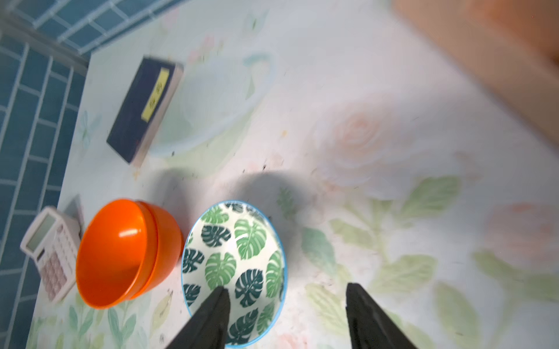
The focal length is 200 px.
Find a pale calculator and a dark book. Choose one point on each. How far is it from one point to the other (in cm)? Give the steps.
Pale calculator: pixel (51, 239), depth ≈ 39.7 cm
Dark book: pixel (156, 80), depth ≈ 37.7 cm
Offset in the image plane ≈ 36.8 cm
Depth offset = 39.7 − 37.7 = 2.0 cm
Straight-line distance = √(offset in the image plane² + depth offset²) = √(36.8² + 2.0²) = 36.9 cm
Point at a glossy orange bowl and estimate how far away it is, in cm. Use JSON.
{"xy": [117, 251], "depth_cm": 26.7}
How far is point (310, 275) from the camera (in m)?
0.21
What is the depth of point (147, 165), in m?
0.36
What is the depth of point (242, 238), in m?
0.24
